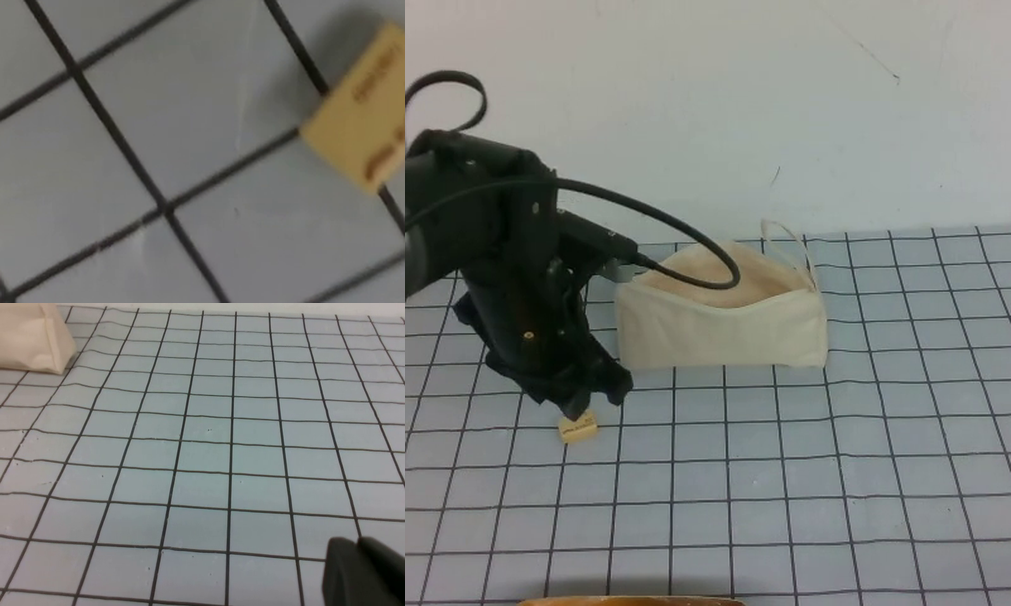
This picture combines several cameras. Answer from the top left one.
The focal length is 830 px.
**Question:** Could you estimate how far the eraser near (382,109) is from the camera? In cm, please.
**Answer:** 20.2 centimetres

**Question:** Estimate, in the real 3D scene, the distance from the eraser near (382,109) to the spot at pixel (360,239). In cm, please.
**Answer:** 3.6 centimetres

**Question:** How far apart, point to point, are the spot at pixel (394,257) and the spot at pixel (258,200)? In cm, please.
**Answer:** 4.0 centimetres

